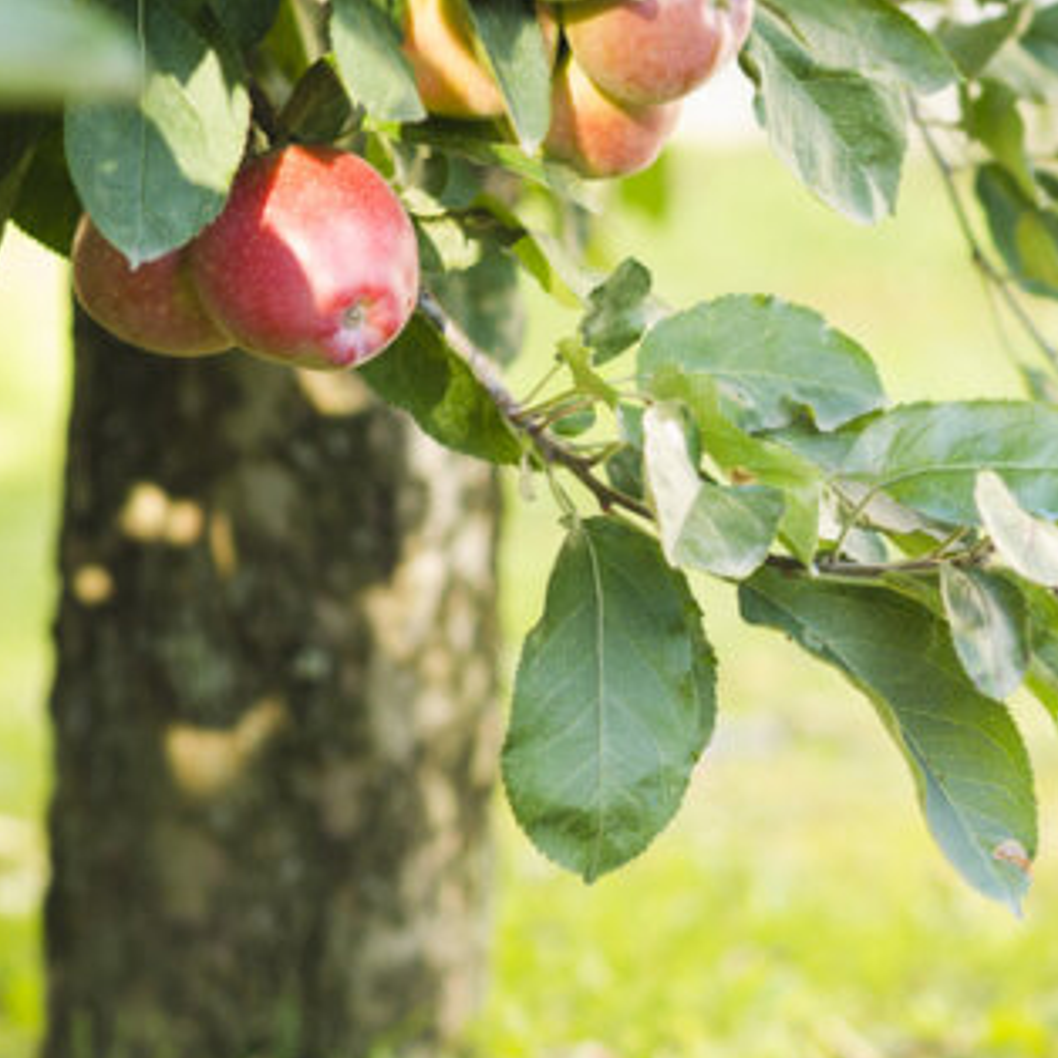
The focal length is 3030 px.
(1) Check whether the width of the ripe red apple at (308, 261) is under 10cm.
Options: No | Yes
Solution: Yes
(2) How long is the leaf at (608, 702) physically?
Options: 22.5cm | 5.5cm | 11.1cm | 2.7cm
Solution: 11.1cm
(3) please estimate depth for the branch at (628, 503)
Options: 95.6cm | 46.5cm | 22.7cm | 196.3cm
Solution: 95.6cm
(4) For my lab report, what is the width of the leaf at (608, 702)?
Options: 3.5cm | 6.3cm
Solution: 6.3cm
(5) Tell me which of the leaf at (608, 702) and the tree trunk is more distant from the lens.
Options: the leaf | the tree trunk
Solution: the tree trunk
